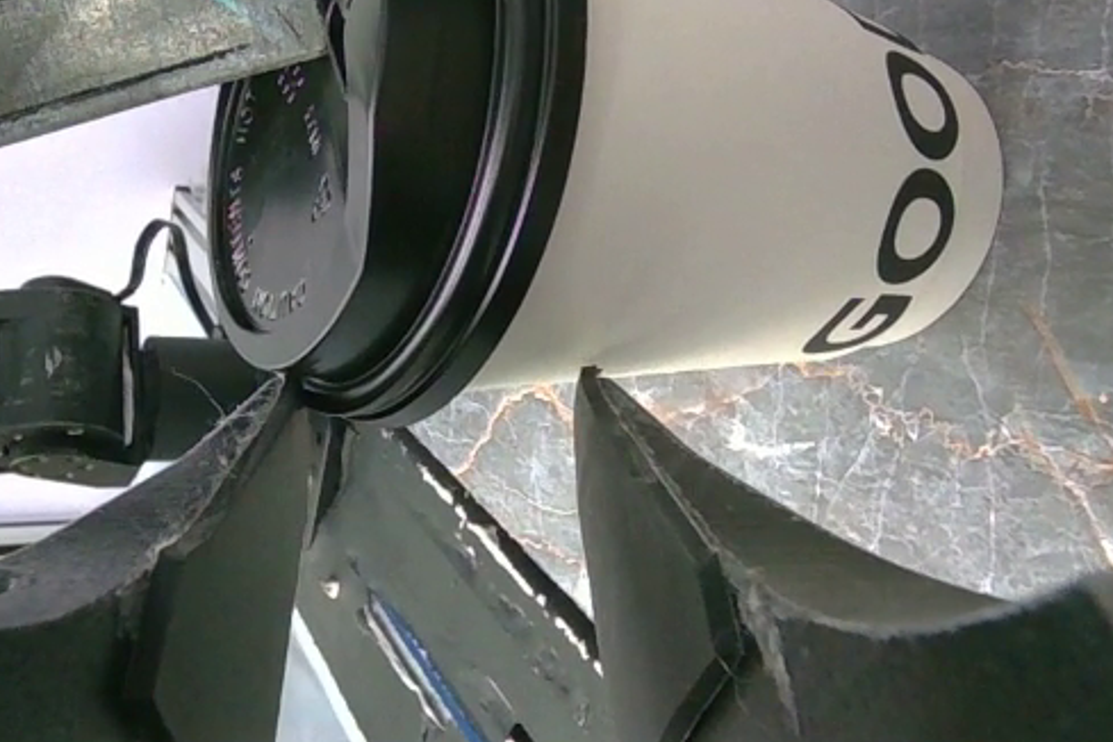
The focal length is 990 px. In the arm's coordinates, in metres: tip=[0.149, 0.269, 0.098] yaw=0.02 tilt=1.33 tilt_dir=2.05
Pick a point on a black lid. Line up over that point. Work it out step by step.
Black lid: pixel (390, 146)
Going straight down, the gripper lands at: (871, 409)
Offset right in the image ~ 0.034 m, ignoring height (the point only appears left of the landing spot because of the viewpoint)
Offset up in the image ~ 0.026 m
Image right, in the arm's axes = (cos(yaw), sin(yaw)) = (cos(0.02), sin(0.02)) = (1.000, 0.020)
Image up, in the arm's axes = (-sin(yaw), cos(yaw)) = (-0.020, 1.000)
Move = offset right * image right + offset up * image up = 0.034 * (1.000, 0.020) + 0.026 * (-0.020, 1.000) = (0.033, 0.027) m
Goal = tip + move = (0.149, 0.269) + (0.033, 0.027) = (0.182, 0.296) m
Distance to move = sqrt(0.033**2 + 0.027**2) = 0.043 m
Lined up already (within 0.02 m)? 0.043 >= 0.02, so no
